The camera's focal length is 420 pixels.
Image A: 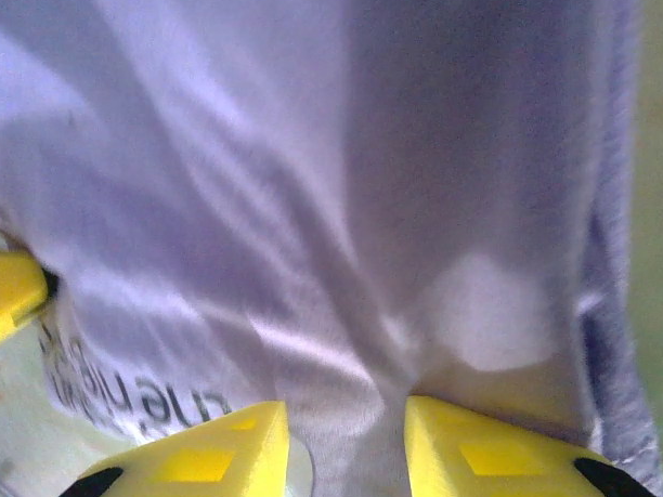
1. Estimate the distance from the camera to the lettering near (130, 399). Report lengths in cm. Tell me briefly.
About 16.5 centimetres from the camera.
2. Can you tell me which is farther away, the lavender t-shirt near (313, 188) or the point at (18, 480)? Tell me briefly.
The point at (18, 480).
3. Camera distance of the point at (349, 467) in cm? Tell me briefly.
Somewhere near 12.0 centimetres.
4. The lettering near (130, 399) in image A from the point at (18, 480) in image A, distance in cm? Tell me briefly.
Approximately 40.2 centimetres.
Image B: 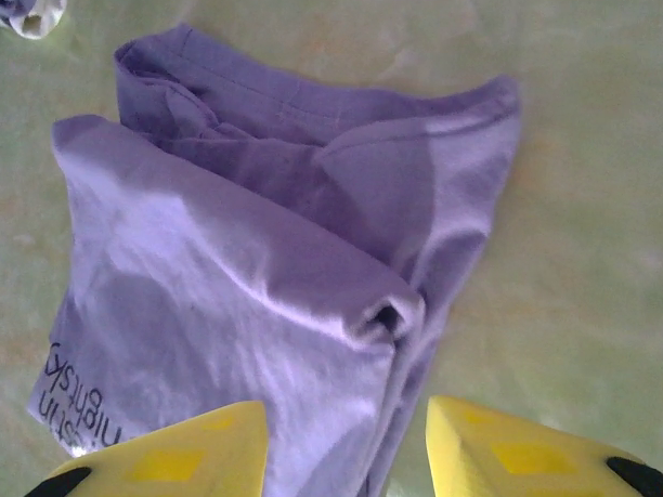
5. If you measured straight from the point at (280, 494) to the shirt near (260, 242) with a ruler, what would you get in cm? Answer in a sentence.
My estimate is 10.0 centimetres.
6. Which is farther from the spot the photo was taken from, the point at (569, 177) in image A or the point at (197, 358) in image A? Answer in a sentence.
That's the point at (197, 358) in image A.
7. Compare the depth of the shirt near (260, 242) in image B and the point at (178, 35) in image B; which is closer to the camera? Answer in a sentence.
It's the shirt near (260, 242) in image B.
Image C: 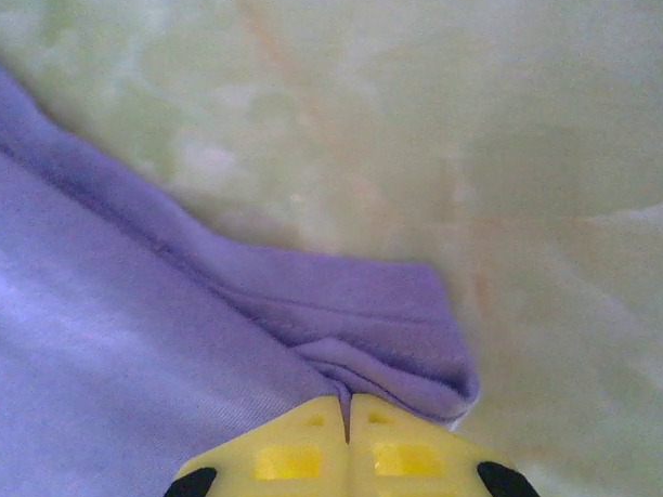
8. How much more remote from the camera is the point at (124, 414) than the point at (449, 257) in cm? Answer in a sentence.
The point at (124, 414) is 2.4 centimetres farther back.
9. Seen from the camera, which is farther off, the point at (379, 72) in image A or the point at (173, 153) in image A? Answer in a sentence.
The point at (173, 153) in image A is more distant.
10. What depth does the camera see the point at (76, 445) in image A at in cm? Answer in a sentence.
The camera is 27.3 centimetres from the point at (76, 445) in image A.
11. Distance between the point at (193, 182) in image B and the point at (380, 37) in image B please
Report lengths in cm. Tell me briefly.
Straight line: 10.3 centimetres.
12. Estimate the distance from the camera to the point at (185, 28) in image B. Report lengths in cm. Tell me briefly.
Looks like 23.9 centimetres.
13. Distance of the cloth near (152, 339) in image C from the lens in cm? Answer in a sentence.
It's about 10.4 centimetres away.
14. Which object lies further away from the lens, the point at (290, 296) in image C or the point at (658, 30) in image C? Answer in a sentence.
The point at (290, 296) in image C lies farther out.
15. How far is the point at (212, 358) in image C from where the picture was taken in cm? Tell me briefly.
Close to 9.9 centimetres.
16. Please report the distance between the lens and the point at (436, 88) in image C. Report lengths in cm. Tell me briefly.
8.4 centimetres.
